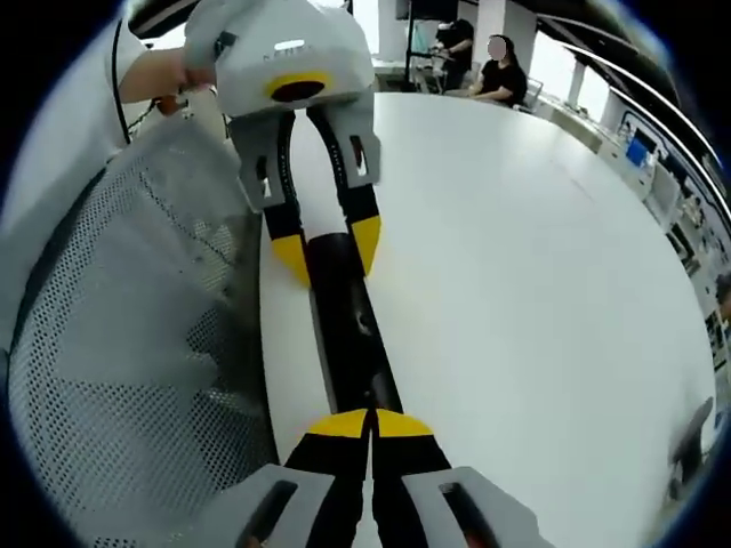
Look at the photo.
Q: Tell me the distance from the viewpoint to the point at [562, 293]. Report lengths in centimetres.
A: 17.8 cm
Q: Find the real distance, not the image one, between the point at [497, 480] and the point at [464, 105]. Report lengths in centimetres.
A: 82.1 cm
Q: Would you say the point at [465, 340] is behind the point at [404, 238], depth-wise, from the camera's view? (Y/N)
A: N
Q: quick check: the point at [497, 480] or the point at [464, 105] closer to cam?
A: The point at [497, 480]
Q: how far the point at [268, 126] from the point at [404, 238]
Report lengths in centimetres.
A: 14.6 cm
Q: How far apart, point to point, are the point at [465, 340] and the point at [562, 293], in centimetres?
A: 12.6 cm
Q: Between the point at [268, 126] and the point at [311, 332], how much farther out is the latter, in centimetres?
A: 5.7 cm
